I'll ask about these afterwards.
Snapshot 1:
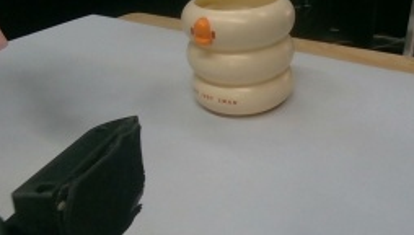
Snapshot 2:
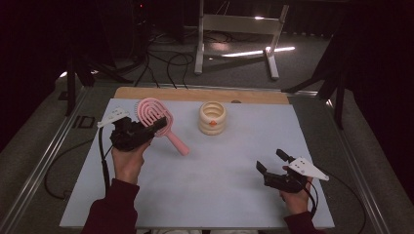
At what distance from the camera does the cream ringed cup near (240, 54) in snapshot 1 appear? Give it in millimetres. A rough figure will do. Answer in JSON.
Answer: {"value_mm": 298}
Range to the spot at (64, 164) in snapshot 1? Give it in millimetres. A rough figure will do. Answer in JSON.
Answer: {"value_mm": 74}
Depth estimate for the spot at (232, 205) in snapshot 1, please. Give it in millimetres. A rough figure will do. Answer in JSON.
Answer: {"value_mm": 242}
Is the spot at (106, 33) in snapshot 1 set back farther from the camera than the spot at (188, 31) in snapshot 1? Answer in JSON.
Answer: {"value": true}
